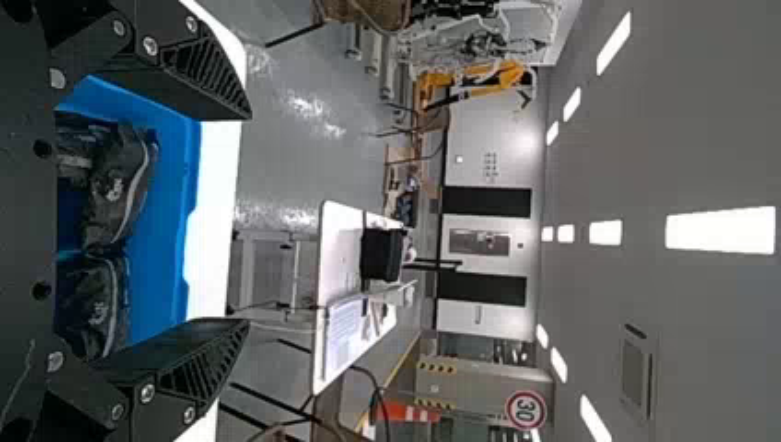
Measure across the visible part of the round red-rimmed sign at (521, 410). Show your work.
Actual size ≈ 45.9 cm
Edges: (505, 410), (546, 410)
Size in the image = 546 − 505 = 41 px
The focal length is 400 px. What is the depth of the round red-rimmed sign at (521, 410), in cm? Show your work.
Depth = focal length × actual size / size in the image = 400 × 45.9 / 41 = 447.8 cm
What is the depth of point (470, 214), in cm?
1032.2
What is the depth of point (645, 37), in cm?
416.8
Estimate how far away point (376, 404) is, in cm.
488.3
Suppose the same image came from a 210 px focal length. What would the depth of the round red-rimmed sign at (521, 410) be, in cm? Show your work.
Depth = focal length × actual size / size in the image = 210 × 45.9 / 41 = 235.1 cm
